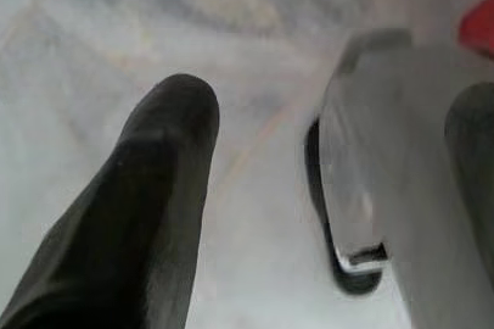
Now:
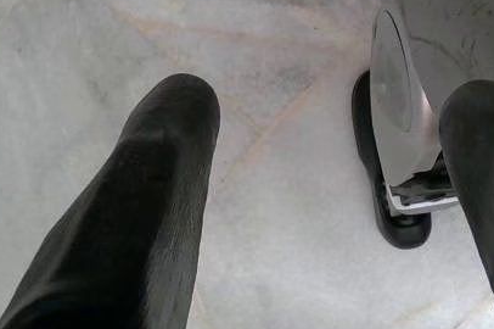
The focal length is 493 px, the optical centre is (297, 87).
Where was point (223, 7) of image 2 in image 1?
[195, 43]
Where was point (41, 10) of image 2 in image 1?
[23, 54]
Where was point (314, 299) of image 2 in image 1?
[296, 327]
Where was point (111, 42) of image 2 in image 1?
[89, 81]
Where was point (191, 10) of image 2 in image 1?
[165, 47]
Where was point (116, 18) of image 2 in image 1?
[93, 59]
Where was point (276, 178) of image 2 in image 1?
[253, 205]
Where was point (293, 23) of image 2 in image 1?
[262, 55]
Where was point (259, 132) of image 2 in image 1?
[234, 160]
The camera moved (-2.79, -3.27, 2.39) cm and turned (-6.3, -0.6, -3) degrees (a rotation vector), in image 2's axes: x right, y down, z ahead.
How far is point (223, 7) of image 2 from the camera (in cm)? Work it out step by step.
Same point in image 1: (195, 43)
Lens distortion: small
Corrected for the turn = (195, 43) rotated by (6.3, 0.6, 3) degrees = (203, -17)
Parallax in y = -17 − 7 = -24 px
Pixels from centre = -17 − 87 = -104 px
Depth = (focal length × move down − pixels from centre × move ahead) ÷ parallax = (493 × (-3.27) − (-104) × 2.39) ÷ (-24) = (-1612.11 − (-248.56)) ÷ (-24) = -1363.55 ÷ (-24) = 56.8 cm
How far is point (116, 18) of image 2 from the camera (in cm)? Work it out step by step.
Same point in image 1: (93, 59)
Lens distortion: small
Corrected for the turn = (93, 59) rotated by (6.3, 0.6, 3) degrees = (99, -6)
Parallax in y = -6 − 18 = -24 px
Pixels from centre = -6 − 87 = -93 px
Depth = (focal length × move down − pixels from centre × move ahead) ÷ parallax = (493 × (-3.27) − (-93) × 2.39) ÷ (-24) = (-1612.11 − (-222.27)) ÷ (-24) = -1389.84 ÷ (-24) = 57.9 cm
